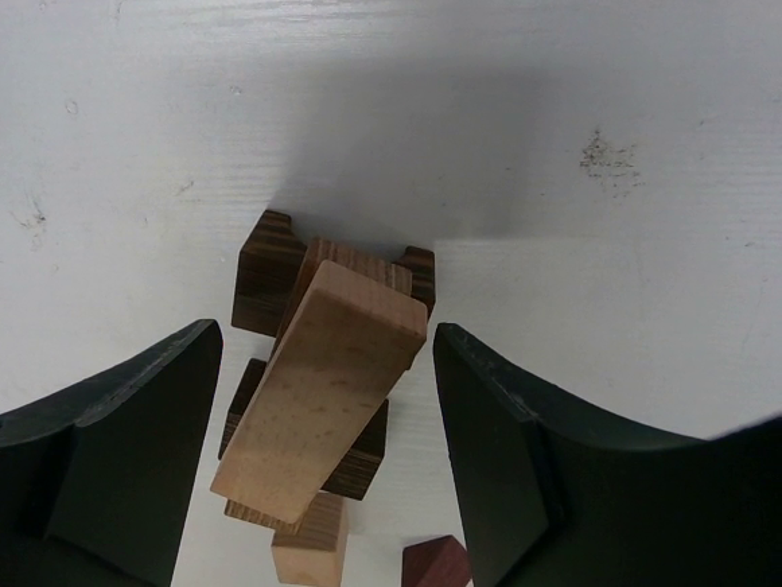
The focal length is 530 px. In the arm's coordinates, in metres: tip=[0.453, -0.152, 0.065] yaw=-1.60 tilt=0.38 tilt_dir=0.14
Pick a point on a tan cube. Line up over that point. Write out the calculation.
Tan cube: pixel (307, 556)
Spot straight below the gripper: (326, 331)
Gap right in the image ≈ -0.012 m
Gap up in the image ≈ -0.136 m
Image right, in the arm's axes = (cos(yaw), sin(yaw)) = (cos(-1.60), sin(-1.60)) = (-0.029, -1.000)
Image up, in the arm's axes = (-sin(yaw), cos(yaw)) = (1.000, -0.029)
Move = gap right * image right + gap up * image up = -0.012 * (-0.029, -1.000) + (-0.136) * (1.000, -0.029) = (-0.136, 0.016) m
New position = tip + move = (0.453, -0.152) + (-0.136, 0.016) = (0.317, -0.136) m
Distance to move = sqrt((-0.136)^2 + 0.016^2) = 0.137 m
Lined up before moving (within 0.02 m)? 0.137 >= 0.02, so no
